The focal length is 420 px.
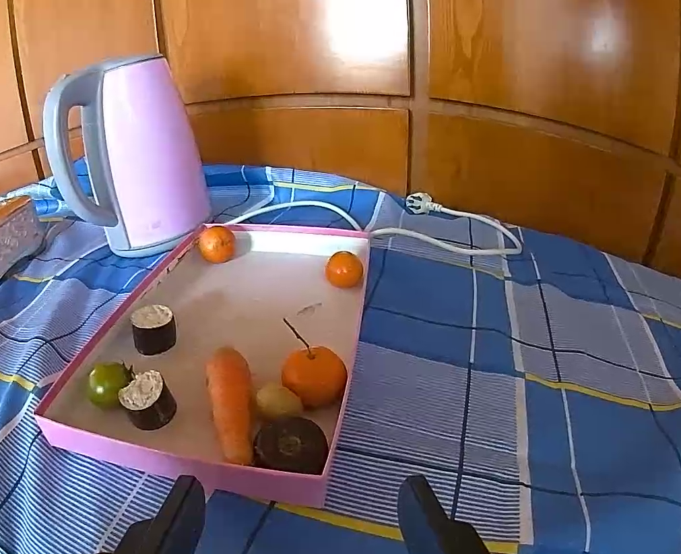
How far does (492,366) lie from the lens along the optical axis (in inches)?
11.95

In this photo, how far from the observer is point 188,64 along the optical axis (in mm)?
566

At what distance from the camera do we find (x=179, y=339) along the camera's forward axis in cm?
31.2

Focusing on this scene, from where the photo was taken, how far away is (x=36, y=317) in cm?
35.6

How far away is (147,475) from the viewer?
7.83 inches

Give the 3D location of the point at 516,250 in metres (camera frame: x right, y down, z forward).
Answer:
(0.209, -0.040, 0.464)

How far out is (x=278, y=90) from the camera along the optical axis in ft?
1.852

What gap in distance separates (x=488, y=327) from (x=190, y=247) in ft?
1.007

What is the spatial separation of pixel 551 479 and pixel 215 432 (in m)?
0.212

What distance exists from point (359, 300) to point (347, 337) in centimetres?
5.4

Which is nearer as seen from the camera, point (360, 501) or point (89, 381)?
point (360, 501)

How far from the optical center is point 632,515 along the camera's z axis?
0.173 meters

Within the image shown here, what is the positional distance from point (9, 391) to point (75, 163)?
0.605m

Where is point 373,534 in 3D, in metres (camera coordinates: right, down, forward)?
(0.019, 0.126, 0.177)

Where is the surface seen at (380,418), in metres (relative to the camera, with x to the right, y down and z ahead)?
(0.027, 0.089, 0.251)

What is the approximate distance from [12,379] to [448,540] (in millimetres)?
359

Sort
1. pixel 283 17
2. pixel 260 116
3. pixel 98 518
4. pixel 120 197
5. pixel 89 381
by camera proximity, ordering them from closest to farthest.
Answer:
pixel 98 518
pixel 89 381
pixel 120 197
pixel 283 17
pixel 260 116

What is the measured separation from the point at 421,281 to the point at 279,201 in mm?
281

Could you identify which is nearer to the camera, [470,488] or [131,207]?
[470,488]

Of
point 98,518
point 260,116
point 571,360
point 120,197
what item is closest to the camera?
point 98,518

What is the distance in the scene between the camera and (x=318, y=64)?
534 millimetres

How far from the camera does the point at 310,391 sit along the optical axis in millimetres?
240

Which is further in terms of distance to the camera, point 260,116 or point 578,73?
point 260,116
